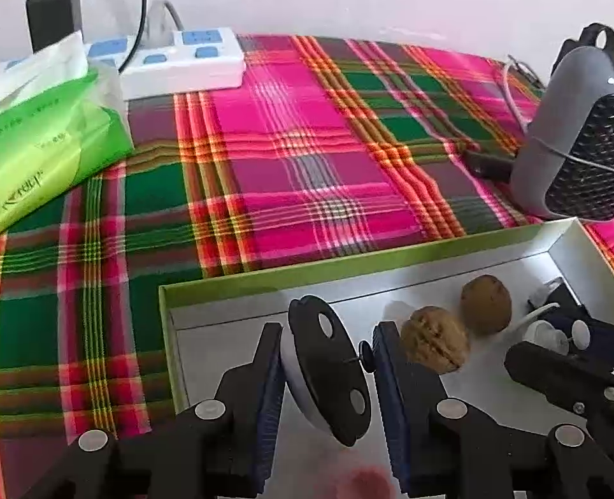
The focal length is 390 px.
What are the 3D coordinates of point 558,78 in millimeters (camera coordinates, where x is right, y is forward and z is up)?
(155, 189, 105)

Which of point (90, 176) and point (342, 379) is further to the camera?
point (90, 176)

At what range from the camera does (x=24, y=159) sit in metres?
0.170

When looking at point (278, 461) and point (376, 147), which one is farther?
point (376, 147)

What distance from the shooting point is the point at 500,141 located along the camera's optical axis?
1.045ft

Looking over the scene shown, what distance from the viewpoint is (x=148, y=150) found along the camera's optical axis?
9.08 inches

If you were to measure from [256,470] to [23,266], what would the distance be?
171 millimetres

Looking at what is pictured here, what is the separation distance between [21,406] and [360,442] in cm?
14.5

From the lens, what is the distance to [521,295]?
0.672 ft

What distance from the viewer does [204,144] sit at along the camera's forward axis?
24.1 centimetres

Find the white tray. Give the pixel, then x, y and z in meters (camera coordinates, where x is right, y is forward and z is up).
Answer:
(202, 348), at (-0.044, 0.158, -0.042)

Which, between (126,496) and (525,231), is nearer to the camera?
(126,496)

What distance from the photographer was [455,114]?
332mm

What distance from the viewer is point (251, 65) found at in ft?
1.058

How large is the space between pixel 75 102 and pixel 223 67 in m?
0.127

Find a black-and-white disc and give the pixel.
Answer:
(325, 372)

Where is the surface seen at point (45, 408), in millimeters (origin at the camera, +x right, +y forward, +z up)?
(-110, 128, -67)

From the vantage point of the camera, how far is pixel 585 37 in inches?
7.69

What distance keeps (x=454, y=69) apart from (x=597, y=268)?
31.2cm
